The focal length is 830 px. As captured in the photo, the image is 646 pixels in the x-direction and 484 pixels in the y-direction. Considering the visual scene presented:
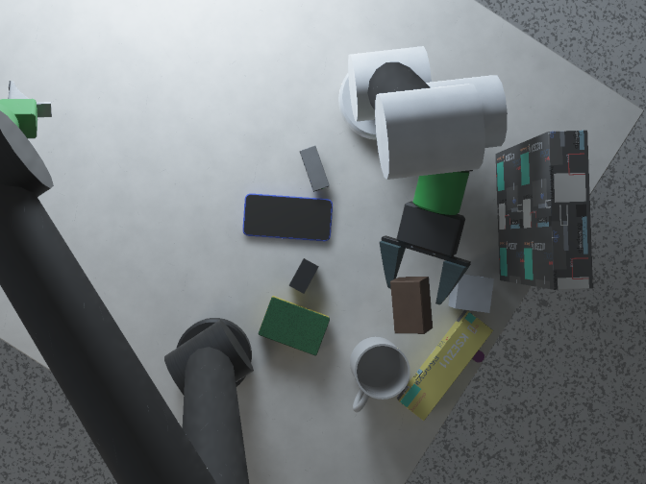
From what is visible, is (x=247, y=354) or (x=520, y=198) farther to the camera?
(x=247, y=354)

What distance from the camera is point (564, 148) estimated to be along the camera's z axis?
1.088 metres

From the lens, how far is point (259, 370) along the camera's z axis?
1342 mm

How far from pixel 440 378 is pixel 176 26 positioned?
27.70 inches

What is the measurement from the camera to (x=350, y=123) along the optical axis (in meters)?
1.317

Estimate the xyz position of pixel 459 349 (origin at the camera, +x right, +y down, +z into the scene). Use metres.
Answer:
(0.214, 0.169, 1.319)

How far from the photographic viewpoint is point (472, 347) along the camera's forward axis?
1320 mm

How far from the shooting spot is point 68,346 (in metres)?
0.707

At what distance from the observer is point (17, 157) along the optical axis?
0.750 meters

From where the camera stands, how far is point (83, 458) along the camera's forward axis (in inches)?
83.59

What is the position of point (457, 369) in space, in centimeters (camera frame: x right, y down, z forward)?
(21.1, 20.1, 131.9)

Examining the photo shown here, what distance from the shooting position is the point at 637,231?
7.183 ft

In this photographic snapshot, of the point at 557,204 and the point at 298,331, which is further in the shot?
the point at 298,331

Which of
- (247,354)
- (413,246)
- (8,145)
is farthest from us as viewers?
(247,354)

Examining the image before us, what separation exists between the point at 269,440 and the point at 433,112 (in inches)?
26.28

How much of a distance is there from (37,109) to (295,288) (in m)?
0.505

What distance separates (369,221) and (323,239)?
0.081m

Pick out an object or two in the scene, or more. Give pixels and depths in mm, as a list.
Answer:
- block [304,276]: 1312 mm
- phone [287,217]: 1336 mm
- cube [472,294]: 1303 mm
